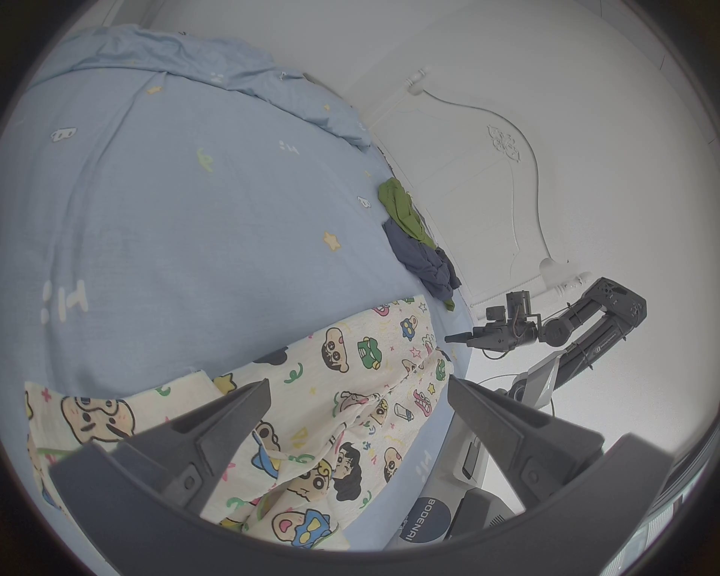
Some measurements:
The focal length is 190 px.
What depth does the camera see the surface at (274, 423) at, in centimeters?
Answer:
Approximately 13.6 centimeters
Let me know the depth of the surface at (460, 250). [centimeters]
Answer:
Approximately 86.2 centimeters
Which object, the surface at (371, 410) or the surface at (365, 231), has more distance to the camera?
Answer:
The surface at (365, 231)
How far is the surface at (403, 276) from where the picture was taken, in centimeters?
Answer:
Approximately 46.2 centimeters
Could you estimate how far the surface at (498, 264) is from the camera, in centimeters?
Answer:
Approximately 76.3 centimeters
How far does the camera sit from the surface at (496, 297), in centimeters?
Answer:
Approximately 78.6 centimeters
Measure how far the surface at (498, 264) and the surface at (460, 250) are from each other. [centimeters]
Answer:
Approximately 19.0 centimeters
